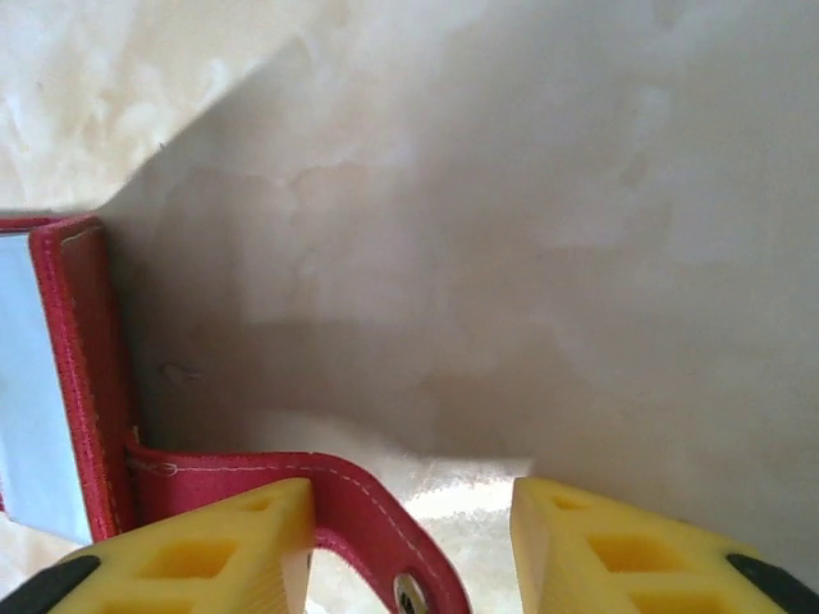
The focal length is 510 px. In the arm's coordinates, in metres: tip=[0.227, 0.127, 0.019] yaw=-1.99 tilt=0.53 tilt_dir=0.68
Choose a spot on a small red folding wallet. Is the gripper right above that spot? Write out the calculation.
Small red folding wallet: at (81, 480)
Going straight down, the gripper lands at: (413, 502)
Offset right in the picture ≈ -0.083 m
Offset up in the picture ≈ -0.011 m (measured parallel to the ground, though from here the point appears above the landing spot)
Picture right, in the arm's axes = (cos(yaw), sin(yaw)) = (cos(-1.99), sin(-1.99)) = (-0.407, -0.913)
Picture up, in the arm's axes = (-sin(yaw), cos(yaw)) = (0.913, -0.407)
Move = offset right × picture right + offset up × picture up = -0.083 × (-0.407, -0.913) + (-0.011) × (0.913, -0.407) = (0.024, 0.080) m
Target = tip + move = (0.227, 0.127) + (0.024, 0.080) = (0.251, 0.207) m
Length of the move = √(0.024² + 0.080²) = 0.084 m
Lined up (within 0.02 m)? 0.084 ≥ 0.02, so no
